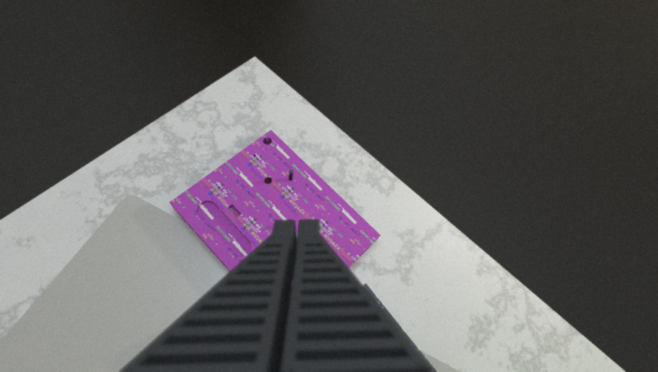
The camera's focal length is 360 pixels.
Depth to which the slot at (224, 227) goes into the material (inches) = 0.2
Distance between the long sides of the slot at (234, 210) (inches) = 0.3
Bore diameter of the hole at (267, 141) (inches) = 0.5
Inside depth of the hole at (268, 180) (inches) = 0.8
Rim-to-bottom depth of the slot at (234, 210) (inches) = 0.3
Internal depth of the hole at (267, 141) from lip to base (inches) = 0.7
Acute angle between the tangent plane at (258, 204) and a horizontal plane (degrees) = 0
